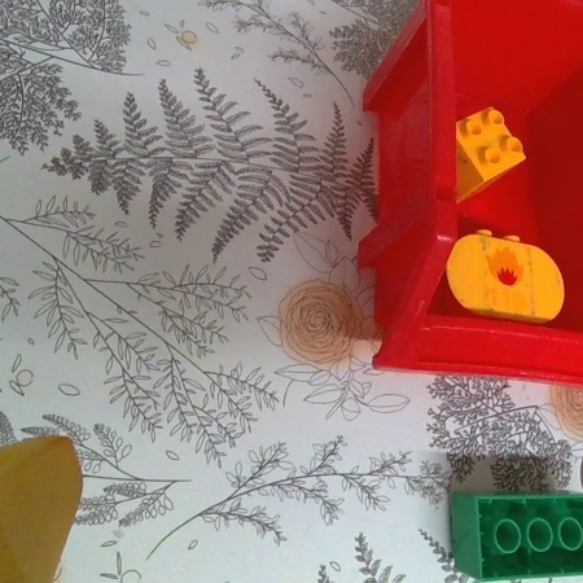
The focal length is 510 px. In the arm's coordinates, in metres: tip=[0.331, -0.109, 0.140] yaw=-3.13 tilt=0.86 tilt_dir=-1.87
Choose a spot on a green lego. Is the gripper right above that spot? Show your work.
Green lego: pixel (507, 537)
Spot straight below the gripper: (229, 459)
Gap right in the picture: about 0.116 m
Gap up in the picture: about -0.032 m
Picture right, in the arm's axes = (cos(yaw), sin(yaw)) = (cos(-3.13), sin(-3.13)) = (-1.000, -0.012)
Picture up, in the arm's axes = (-sin(yaw), cos(yaw)) = (0.012, -1.000)
Move = gap right * picture right + gap up * picture up = 0.116 * (-1.000, -0.012) + (-0.032) * (0.012, -1.000) = (-0.116, 0.031) m
New position = tip + move = (0.331, -0.109) + (-0.116, 0.031) = (0.215, -0.078) m
Distance to move = sqrt((-0.116)^2 + 0.031^2) = 0.120 m
Lined up (within 0.02 m)? 0.120 >= 0.02, so no
